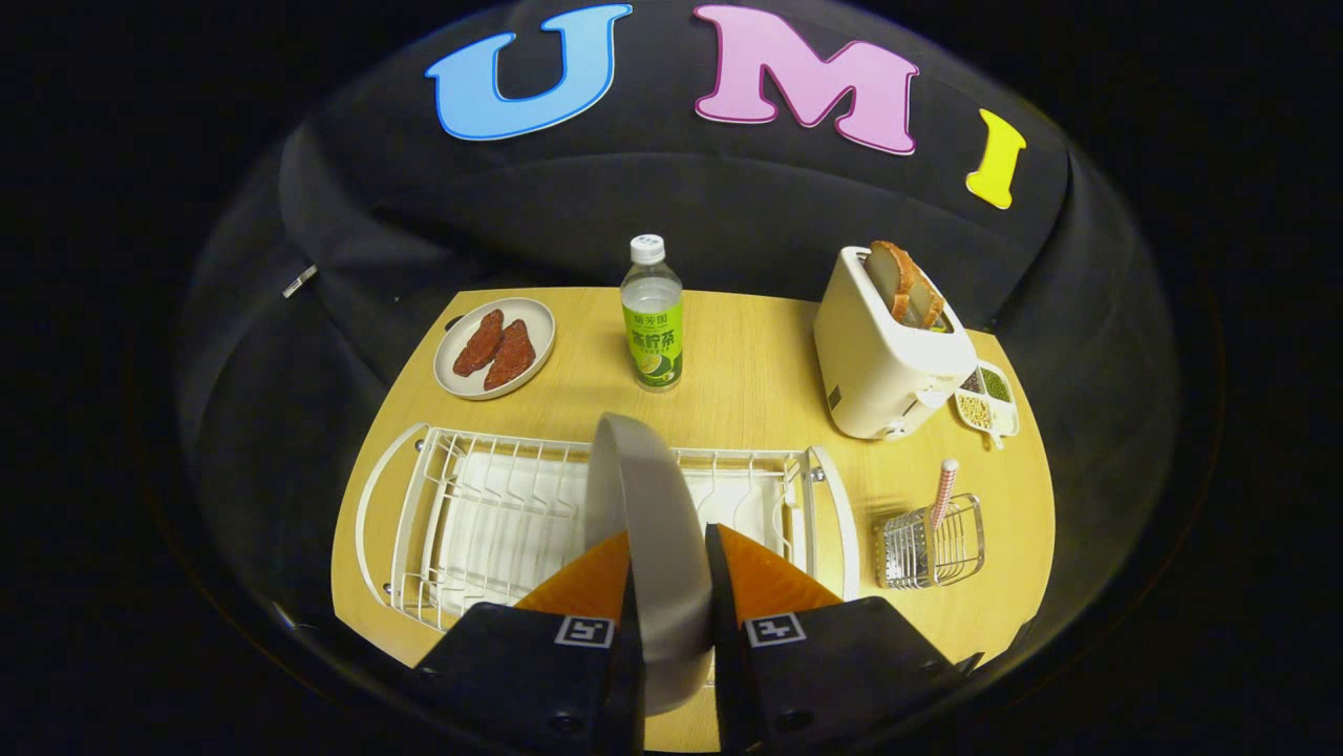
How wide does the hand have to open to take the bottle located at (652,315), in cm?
5.6 cm
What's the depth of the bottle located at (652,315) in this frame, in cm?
31.3 cm
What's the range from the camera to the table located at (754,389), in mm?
430 mm
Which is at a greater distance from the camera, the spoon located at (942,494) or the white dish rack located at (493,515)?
The white dish rack
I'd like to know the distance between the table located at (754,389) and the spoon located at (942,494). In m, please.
0.271 m
